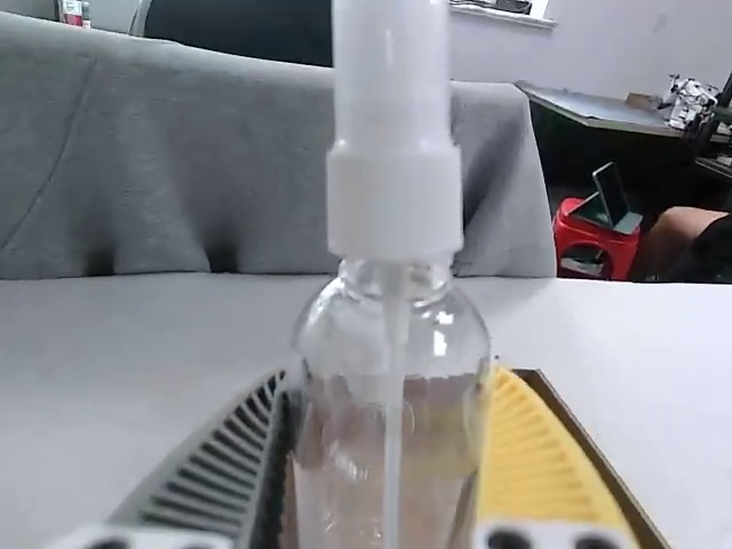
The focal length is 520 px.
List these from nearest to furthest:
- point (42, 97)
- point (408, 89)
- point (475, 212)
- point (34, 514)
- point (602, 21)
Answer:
point (408, 89) → point (34, 514) → point (42, 97) → point (475, 212) → point (602, 21)

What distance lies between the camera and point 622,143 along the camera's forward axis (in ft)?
6.05

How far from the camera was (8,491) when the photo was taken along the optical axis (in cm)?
27.1

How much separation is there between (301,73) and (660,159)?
1837mm

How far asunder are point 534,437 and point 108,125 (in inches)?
14.13

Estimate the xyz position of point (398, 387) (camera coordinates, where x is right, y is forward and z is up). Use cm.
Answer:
(0.6, 9.5, -2.1)

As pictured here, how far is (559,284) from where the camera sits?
559mm

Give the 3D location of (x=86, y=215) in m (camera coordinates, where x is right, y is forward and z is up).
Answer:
(-0.216, 0.398, 0.046)

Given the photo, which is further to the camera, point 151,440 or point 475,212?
point 475,212

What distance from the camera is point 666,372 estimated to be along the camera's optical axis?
0.43 meters

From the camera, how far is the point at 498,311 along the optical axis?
490 mm

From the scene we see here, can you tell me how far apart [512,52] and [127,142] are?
2082 millimetres

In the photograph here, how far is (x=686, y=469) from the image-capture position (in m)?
0.33

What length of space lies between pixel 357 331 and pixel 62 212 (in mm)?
379

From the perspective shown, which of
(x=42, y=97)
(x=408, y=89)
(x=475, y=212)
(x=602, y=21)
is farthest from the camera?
(x=602, y=21)

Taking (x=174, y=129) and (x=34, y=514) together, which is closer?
(x=34, y=514)

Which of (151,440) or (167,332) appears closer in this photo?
(151,440)

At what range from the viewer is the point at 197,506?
82mm

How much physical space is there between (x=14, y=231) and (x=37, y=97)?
11.3cm

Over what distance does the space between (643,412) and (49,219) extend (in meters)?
0.47

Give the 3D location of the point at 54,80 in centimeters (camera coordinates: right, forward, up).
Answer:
(-20.3, 33.4, 12.6)

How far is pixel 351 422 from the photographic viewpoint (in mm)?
98

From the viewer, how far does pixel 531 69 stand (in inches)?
84.78
